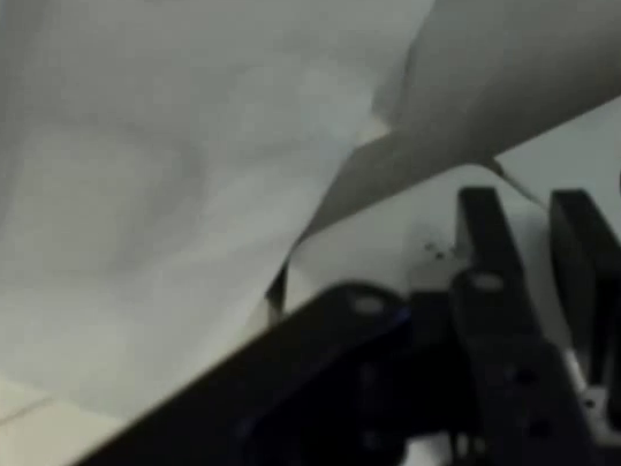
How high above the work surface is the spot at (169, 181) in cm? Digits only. 1.8
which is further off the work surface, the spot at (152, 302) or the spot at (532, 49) spot at (152, 302)
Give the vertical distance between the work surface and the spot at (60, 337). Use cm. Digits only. 2.0
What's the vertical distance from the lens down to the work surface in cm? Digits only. 12.2
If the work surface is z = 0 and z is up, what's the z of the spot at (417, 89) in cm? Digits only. 0.0
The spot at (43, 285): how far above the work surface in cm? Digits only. 1.6
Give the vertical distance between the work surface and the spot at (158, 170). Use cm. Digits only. 1.6
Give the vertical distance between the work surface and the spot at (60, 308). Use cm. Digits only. 1.8
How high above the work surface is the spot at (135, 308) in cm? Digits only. 2.3
